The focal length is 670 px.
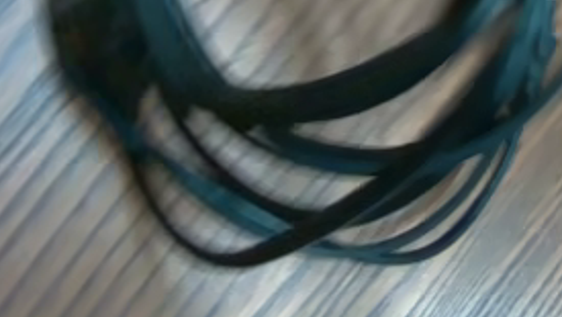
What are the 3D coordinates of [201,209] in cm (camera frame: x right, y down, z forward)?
(-2.5, 1.7, 22.9)

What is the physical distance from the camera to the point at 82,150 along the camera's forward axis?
0.223 metres

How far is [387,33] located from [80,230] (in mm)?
122

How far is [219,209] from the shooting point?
23.0 centimetres

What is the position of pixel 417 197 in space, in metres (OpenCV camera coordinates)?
(0.051, 0.014, 0.243)

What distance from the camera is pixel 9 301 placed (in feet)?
0.714

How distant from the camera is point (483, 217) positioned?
24.8 centimetres

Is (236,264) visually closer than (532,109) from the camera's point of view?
Yes

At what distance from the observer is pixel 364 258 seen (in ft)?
0.781

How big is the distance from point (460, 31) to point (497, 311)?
0.110 metres

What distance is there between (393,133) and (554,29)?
3.36 inches

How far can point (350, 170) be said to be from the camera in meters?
0.239

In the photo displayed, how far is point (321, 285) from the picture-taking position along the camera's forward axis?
0.770 ft

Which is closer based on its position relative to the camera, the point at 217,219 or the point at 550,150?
the point at 217,219

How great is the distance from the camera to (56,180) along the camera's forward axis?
222 mm

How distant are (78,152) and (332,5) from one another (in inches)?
3.83

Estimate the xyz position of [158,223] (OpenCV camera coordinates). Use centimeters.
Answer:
(-3.8, 2.1, 22.6)

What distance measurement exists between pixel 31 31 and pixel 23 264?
7.1 centimetres

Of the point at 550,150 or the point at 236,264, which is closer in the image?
the point at 236,264

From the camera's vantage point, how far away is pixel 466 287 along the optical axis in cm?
24.5

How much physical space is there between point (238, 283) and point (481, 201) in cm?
9.5
